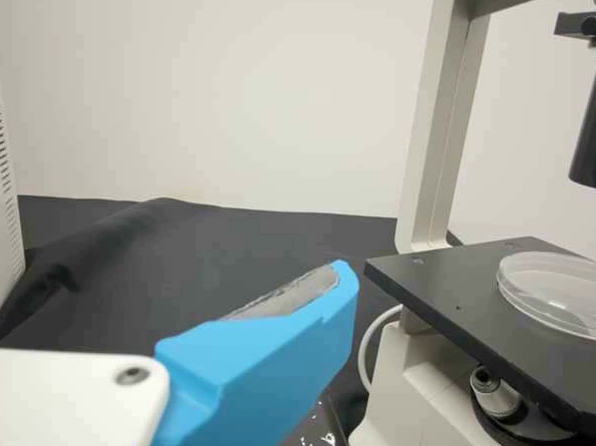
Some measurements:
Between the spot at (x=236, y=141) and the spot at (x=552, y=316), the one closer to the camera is the spot at (x=552, y=316).
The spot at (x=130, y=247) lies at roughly 69.9 cm from the camera.
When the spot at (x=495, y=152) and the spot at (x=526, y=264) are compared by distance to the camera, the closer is the spot at (x=526, y=264).
